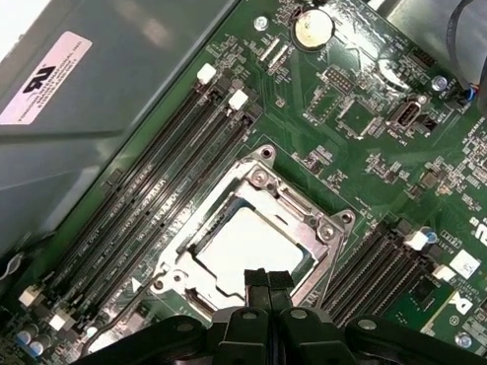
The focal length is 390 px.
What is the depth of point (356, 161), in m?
0.210
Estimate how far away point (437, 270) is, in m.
0.193
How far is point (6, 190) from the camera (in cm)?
13.2
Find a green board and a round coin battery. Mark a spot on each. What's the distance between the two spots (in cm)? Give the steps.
Green board: pixel (373, 140), depth ≈ 21.0 cm
Round coin battery: pixel (313, 29), depth ≈ 20.3 cm
Gap across the image ≈ 6.7 cm
Depth gap = 21.0 - 20.3 = 0.7 cm
Distance = sqrt(gap across the image^2 + depth gap^2) = sqrt(6.7^2 + 0.7^2) = 6.7 cm
